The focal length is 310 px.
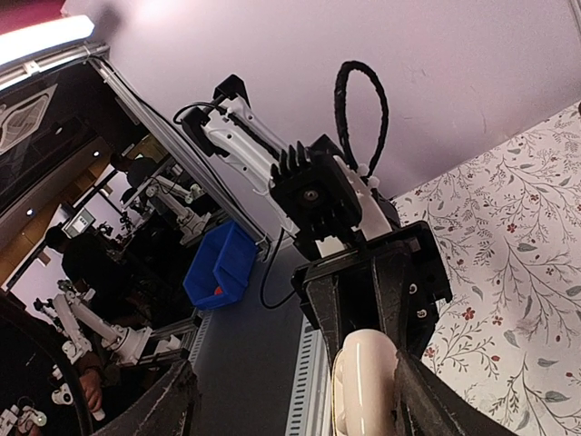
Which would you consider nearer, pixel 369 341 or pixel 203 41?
pixel 369 341

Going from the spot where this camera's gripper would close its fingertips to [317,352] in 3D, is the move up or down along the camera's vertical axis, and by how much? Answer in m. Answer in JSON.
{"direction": "down", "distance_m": 0.185}

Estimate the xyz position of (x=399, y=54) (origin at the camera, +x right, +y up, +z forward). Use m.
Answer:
(0.225, 0.335, 0.559)

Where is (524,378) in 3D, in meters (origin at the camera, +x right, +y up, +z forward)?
(0.270, -0.188, 0.255)

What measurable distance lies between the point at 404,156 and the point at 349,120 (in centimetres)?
15.9

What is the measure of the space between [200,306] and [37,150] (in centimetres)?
466.0

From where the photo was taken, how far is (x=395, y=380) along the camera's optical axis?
0.326 feet

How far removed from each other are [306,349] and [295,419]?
5.28 inches

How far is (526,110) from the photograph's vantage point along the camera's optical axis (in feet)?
1.838

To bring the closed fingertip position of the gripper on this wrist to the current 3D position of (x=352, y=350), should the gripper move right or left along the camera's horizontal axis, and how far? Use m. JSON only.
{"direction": "right", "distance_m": 0.022}

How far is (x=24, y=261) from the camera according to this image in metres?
2.441

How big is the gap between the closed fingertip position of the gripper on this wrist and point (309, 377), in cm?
43.5

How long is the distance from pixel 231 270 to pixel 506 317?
0.638 m

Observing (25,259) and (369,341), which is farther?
(25,259)

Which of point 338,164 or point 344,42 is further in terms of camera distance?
point 344,42

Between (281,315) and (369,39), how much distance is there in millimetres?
606

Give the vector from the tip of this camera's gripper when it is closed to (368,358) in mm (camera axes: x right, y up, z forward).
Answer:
(27, 0, 11)

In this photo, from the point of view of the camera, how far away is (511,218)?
0.424 metres

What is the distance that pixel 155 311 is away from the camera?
2919 mm

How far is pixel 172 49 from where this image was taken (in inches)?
24.09

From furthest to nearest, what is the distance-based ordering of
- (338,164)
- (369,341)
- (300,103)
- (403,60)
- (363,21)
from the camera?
(300,103)
(403,60)
(363,21)
(338,164)
(369,341)

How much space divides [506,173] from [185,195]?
1.228 m

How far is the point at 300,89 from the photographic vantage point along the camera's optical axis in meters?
0.641

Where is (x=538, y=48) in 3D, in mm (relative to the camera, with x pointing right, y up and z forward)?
(553, 375, 468)

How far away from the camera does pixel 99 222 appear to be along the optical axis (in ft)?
10.774

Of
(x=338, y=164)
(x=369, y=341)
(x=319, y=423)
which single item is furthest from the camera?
(x=319, y=423)

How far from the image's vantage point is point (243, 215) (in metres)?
0.862
